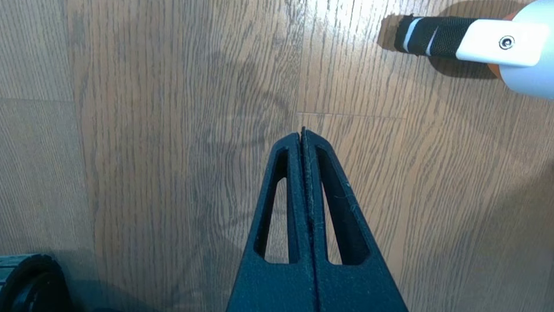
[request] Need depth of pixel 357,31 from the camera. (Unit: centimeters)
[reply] 39.8
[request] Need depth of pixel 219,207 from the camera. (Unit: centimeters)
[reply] 46.5
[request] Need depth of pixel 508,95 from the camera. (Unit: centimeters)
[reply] 43.1
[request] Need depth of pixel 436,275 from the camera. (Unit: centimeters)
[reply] 51.2
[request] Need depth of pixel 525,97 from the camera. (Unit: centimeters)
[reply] 43.3
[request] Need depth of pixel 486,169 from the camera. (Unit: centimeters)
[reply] 46.1
